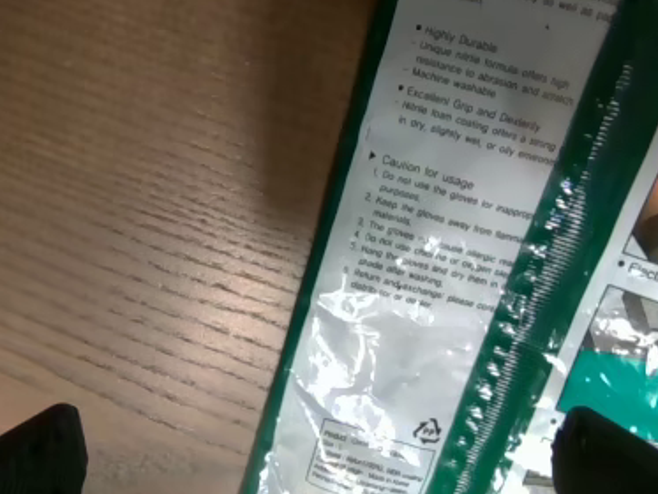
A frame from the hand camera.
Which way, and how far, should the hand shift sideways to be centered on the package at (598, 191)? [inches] The off-center distance of the package at (598, 191) from the gripper centerline is 2.8 inches to the right.
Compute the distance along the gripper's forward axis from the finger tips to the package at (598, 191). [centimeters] The approach-axis offset between the TCP and the package at (598, 191) is 6.4 centimeters.
